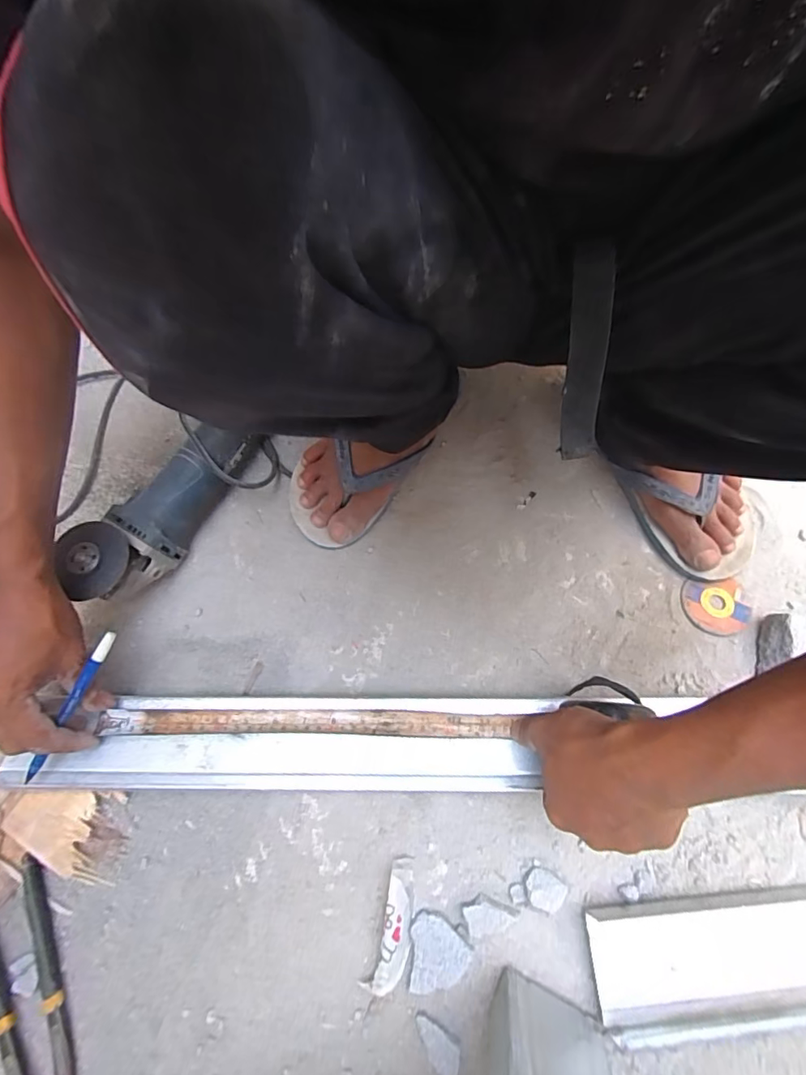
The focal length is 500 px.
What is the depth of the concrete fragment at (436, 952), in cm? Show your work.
Edge pixels: (426, 909), (426, 995)
True span across the line of sight ≈ 6.8 cm
Span in the image = 995 − 909 = 86 px
Depth = focal length × true span ÷ span in the image = 500 × 6.8 ÷ 86 = 39.5 cm
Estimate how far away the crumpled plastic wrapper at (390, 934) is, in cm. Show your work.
Edge pixels: (412, 858), (375, 997)
True span across the line of sight ≈ 11.6 cm
Span in the image = √((412 − 375)² + (997 − 858)²) = 144 px
Depth = focal length × true span ÷ span in the image = 500 × 11.6 ÷ 144 = 40.3 cm
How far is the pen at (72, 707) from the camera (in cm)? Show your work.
Edge pixels: (112, 631), (28, 783)
True span across the line of sight ≈ 14.1 cm
Span in the image = √((112 − 28)² + (783 − 631)²) = 174 px
Depth = focal length × true span ÷ span in the image = 500 × 14.1 ÷ 174 = 40.5 cm
